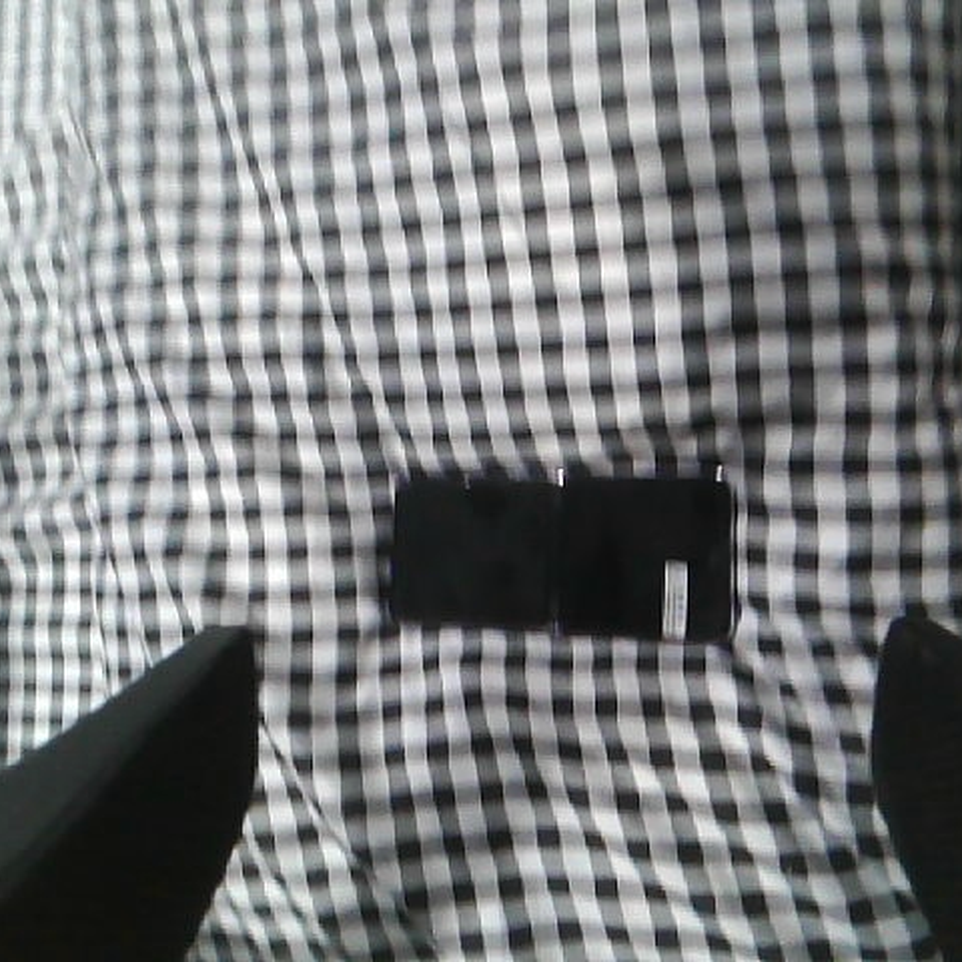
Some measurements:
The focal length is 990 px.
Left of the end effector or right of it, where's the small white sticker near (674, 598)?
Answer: right
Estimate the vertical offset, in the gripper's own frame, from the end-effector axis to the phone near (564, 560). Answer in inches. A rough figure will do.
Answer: down: 5in
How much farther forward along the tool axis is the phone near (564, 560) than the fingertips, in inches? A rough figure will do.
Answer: 12in
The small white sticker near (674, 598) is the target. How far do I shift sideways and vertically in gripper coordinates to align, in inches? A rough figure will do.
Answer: right: 2in, down: 6in
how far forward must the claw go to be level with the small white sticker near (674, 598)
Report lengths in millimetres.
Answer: 274mm
